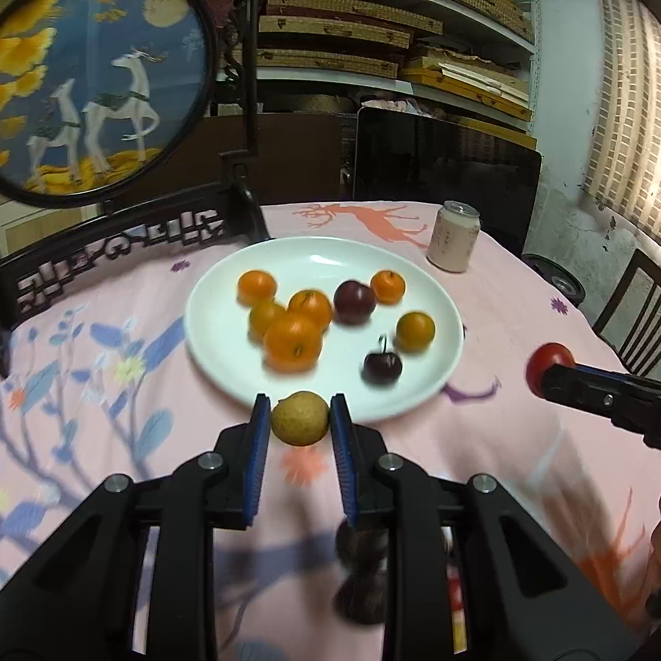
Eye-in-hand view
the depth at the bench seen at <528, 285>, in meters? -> 0.386 meters
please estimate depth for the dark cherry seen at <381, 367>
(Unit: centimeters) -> 23.5 centimeters
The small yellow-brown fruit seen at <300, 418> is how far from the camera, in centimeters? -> 12.3 centimeters
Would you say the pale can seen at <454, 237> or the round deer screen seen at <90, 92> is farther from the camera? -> The pale can
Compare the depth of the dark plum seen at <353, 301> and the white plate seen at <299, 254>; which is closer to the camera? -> The dark plum
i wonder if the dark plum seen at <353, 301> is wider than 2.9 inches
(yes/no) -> No
